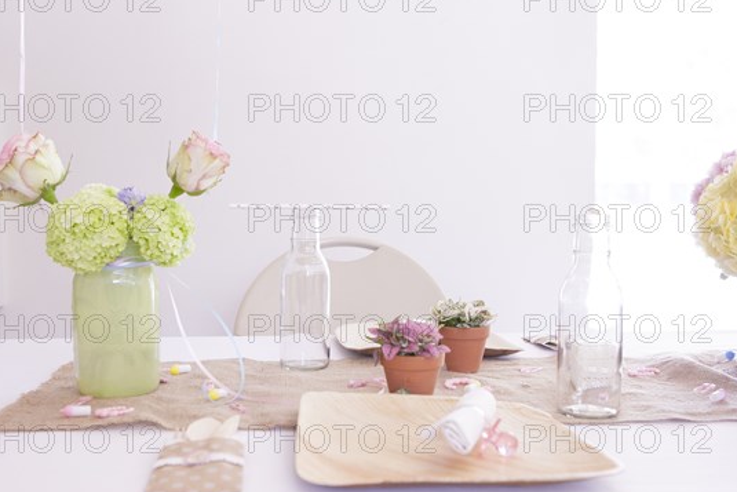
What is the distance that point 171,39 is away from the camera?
2.15 m

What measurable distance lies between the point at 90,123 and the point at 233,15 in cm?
46

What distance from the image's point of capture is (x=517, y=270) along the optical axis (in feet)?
7.53

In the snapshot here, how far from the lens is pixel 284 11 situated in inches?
86.1

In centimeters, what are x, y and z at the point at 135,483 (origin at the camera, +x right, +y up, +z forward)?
(-20, -20, 70)

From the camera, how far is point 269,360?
1.26m

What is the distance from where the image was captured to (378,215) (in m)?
2.23

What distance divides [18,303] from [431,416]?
159cm

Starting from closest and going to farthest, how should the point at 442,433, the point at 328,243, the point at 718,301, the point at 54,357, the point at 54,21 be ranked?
1. the point at 442,433
2. the point at 54,357
3. the point at 328,243
4. the point at 54,21
5. the point at 718,301

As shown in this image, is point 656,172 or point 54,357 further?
point 656,172

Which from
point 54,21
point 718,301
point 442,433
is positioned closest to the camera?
point 442,433

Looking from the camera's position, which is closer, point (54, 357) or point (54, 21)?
point (54, 357)

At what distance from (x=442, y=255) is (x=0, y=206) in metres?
1.14

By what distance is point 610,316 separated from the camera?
99cm

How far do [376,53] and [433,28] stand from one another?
17cm

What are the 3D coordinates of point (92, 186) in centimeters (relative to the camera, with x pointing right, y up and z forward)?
(-32, 7, 97)

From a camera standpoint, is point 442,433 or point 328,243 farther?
point 328,243

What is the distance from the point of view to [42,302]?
2.14 m

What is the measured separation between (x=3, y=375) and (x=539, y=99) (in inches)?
62.9

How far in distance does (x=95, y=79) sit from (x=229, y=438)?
1.59m

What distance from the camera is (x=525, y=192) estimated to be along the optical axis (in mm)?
2288

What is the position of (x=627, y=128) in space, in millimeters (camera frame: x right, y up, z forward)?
(746, 337, 2394)

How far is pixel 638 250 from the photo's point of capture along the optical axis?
2556 millimetres
